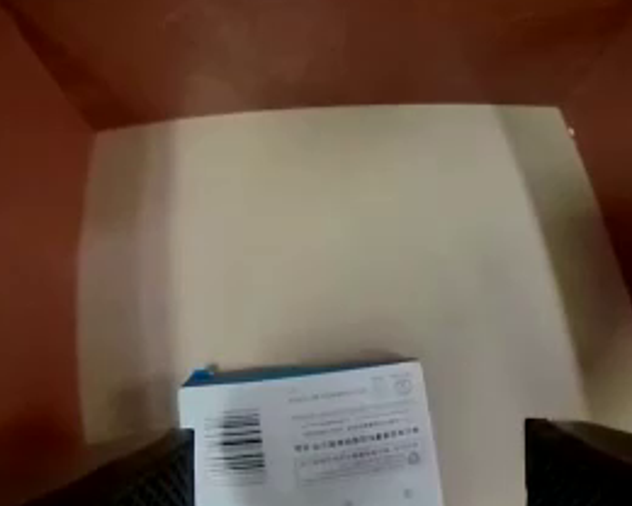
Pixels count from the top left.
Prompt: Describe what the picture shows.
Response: A wrist-mounted or hand-held camera looks down into a reddish-brown walled space with a pale bottom, where a white printed box with a blue edge sits near black gripper fingers.

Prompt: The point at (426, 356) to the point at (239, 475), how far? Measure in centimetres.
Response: Approx. 9.7 centimetres.

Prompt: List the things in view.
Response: A white box with a barcode and printed text, a pale surface enclosed by reddish-brown walls, and two black gripper fingers are in view.

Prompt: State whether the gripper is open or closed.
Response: The gripper is open.

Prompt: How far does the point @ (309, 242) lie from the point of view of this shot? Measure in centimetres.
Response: Approx. 18.1 centimetres.

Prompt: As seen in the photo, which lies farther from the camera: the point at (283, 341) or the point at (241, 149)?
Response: The point at (241, 149).

